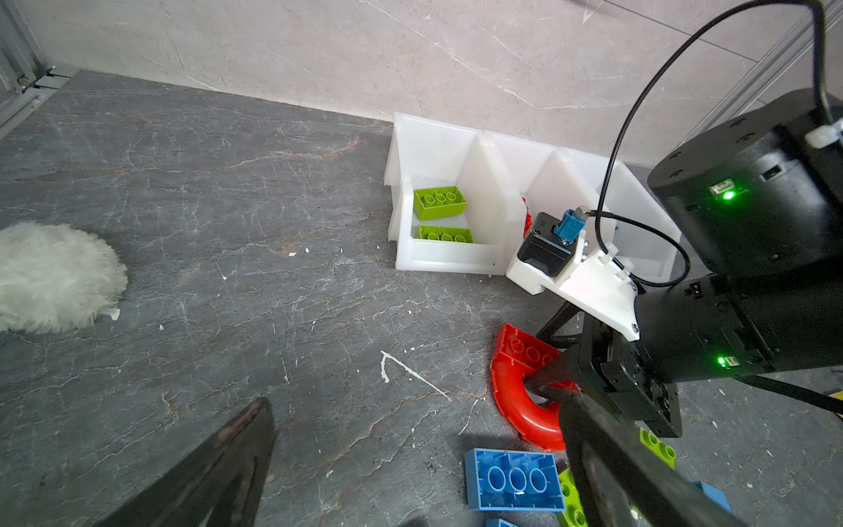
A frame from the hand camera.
Can you tell which is nearer the fingertips, the blue lego at pixel (x=510, y=480) or the lime green brick at pixel (x=437, y=202)?

the blue lego

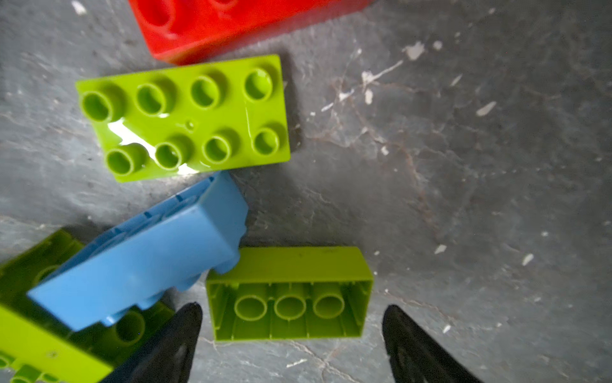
Can you tell which is nearer the fingertips, the blue lego or the lime green brick at pixel (x=185, y=120)?

the blue lego

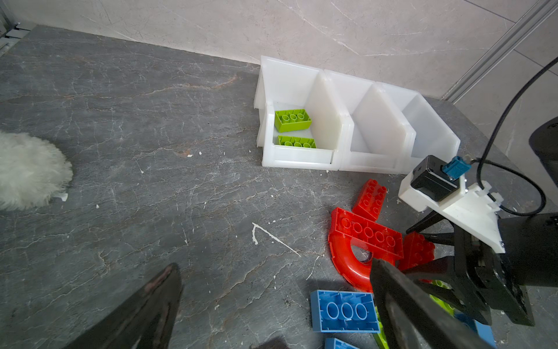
Can you tell which is nearer the fingertips, the blue lego at pixel (x=343, y=311) or the lime green brick at pixel (x=291, y=120)?

the blue lego

